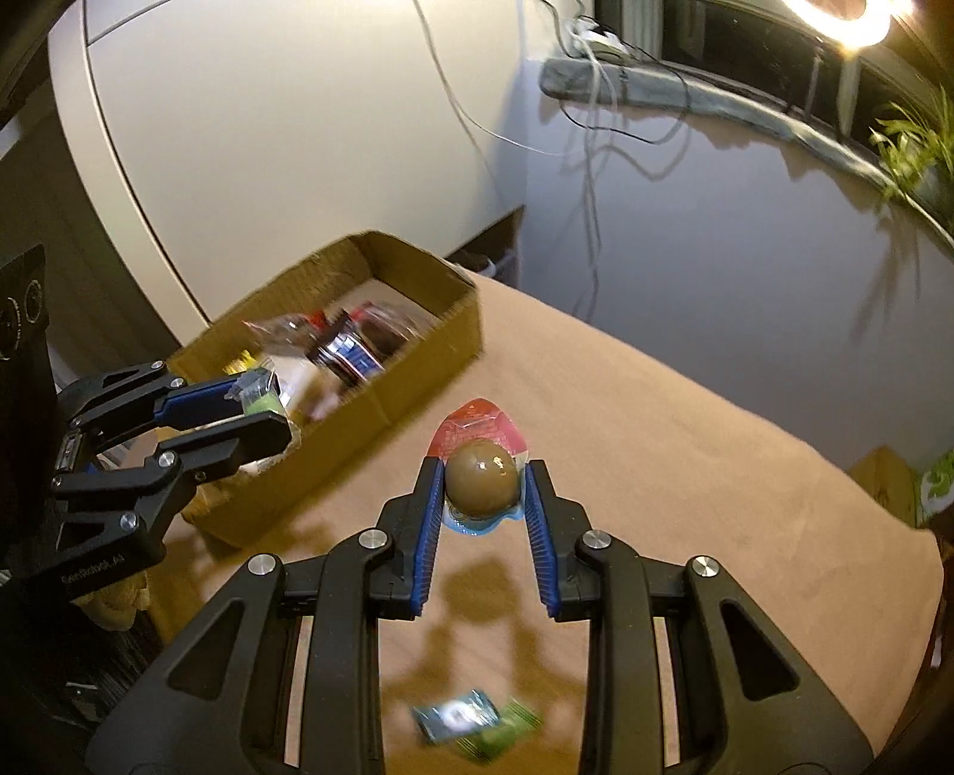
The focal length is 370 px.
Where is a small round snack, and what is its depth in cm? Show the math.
Pixel: (482, 480)
Edge pixels: (468, 441), (493, 517)
Apparent size = √((493 - 468)² + (517 - 441)²) = 80 px
Physical size ≈ 2.5 cm
Distance from the camera = focal length · physical size / apparent size = 370 · 2.5 / 80 = 11.6 cm
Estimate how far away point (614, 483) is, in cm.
22.1
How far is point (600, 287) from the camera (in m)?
0.74
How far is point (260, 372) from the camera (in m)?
0.14
